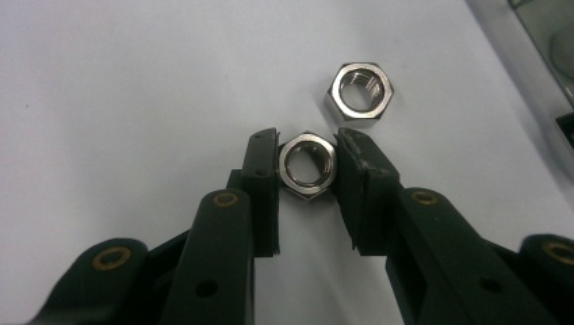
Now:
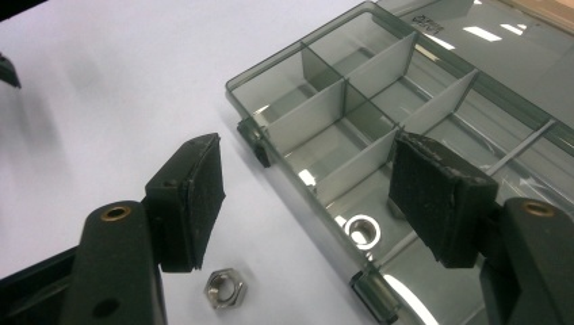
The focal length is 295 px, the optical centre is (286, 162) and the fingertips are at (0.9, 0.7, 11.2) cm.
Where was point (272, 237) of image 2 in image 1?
[432, 35]
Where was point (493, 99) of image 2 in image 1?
out of view
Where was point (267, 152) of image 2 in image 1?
out of view
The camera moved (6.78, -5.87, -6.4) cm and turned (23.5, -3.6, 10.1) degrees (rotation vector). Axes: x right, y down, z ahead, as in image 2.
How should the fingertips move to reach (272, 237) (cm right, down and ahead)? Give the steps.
Same point in image 1: (432, 35)
Lens distortion: small
With the camera's turn undone = (432, 35) rotated by (-23.5, 3.6, -10.1) degrees = (427, 138)
Shift in x = 427 - 272 = 155 px
Pixels from centre = 427 - 286 = 141 px
Depth = (focal length * move right - pixels from centre * move ahead) / shift = (295 * 6.78 - 141 * (-6.4)) / 155 = (2000.1 - (-902.4)) / 155 = 2902.5 / 155 = 18.7 cm
Right of the camera = (x - centre x) * depth / focal length = (272 - 286) * 18.7 / 295 = -0.9 cm
Down from the camera = (y - centre y) * depth / focal length = (237 - 162) * 18.7 / 295 = 4.8 cm
From the fingertips = (right, down, depth) - fingertips = (-0.9, 4.8, 18.7) - (0.9, 0.7, 11.2) = (-1.8, 4.1, 7.5) cm
Between the fingers? no
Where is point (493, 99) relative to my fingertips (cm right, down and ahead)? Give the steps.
Same point in image 1: out of view, so can't triangulate
Depth: about 18.3 cm
Right of the camera: about 13.0 cm
Down from the camera: about -3.9 cm
From the fingertips = (right, down, depth) - fingertips = (13.0, -3.9, 18.3) - (0.9, 0.7, 11.2) = (12.1, -4.6, 7.1) cm
Between the fingers? no
